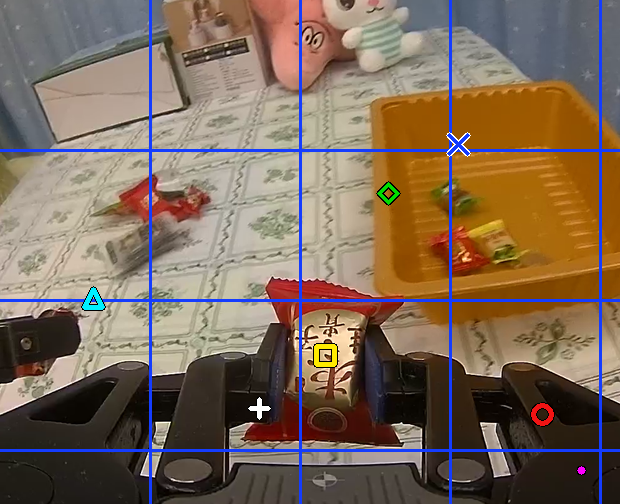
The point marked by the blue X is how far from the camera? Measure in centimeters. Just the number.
44.9

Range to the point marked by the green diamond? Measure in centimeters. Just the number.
32.9

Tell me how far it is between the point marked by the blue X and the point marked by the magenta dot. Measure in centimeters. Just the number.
43.4

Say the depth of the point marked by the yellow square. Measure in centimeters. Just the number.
12.4

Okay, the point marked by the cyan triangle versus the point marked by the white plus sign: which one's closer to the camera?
point marked by the white plus sign

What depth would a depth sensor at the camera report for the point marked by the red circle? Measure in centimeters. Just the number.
6.8

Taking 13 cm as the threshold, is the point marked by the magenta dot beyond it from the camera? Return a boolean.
False

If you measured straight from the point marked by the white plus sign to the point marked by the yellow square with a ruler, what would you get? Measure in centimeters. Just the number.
3.5

